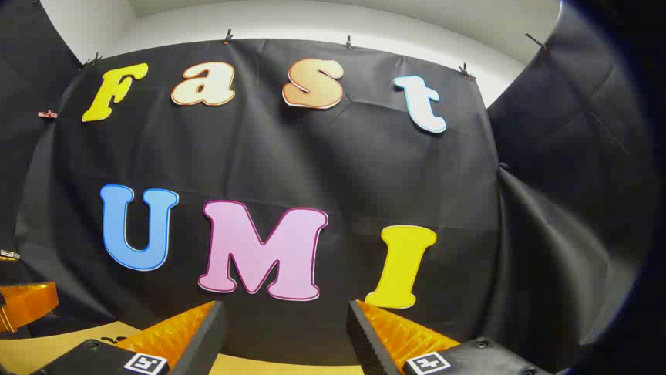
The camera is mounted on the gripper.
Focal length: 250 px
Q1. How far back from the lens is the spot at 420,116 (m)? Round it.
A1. 0.76 m

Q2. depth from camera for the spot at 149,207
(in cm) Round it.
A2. 57 cm

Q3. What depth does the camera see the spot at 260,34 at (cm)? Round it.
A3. 81 cm

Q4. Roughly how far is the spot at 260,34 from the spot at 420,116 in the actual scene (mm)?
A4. 729 mm

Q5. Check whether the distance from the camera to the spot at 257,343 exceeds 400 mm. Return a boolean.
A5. true

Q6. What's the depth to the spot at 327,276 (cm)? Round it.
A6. 64 cm

